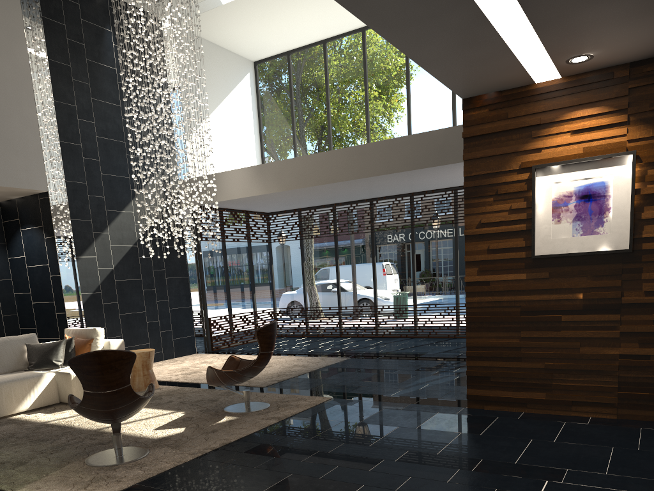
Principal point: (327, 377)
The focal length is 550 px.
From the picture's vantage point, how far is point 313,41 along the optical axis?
11.0m

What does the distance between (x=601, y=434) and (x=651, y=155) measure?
2.18 metres

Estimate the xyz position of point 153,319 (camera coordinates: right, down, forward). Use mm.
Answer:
(-3082, -1029, 9787)

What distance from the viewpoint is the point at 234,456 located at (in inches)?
170

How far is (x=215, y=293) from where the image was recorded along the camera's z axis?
11108mm

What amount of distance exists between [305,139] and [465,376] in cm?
718

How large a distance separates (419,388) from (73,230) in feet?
19.1

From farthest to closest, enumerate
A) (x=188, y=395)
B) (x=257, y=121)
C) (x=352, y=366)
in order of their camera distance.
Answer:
1. (x=257, y=121)
2. (x=352, y=366)
3. (x=188, y=395)

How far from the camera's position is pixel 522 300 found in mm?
4904

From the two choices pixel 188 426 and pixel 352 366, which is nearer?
pixel 188 426

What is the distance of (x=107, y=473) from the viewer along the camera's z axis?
409 centimetres

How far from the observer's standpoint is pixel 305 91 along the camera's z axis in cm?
1136

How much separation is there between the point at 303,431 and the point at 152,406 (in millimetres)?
2211

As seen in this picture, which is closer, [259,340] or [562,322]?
[562,322]

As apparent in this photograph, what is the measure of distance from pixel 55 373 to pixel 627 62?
21.3 feet

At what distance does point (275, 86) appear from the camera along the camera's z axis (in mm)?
11695

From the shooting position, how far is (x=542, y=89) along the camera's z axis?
450 cm

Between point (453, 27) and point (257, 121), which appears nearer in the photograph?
point (453, 27)

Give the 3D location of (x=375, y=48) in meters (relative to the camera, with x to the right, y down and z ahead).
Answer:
(0.92, -6.25, 10.46)

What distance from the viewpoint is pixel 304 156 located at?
9.05 m

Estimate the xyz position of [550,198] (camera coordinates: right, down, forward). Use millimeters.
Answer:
(1871, -1503, 4616)

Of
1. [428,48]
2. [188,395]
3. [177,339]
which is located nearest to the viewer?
[428,48]

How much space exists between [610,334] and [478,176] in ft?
5.86
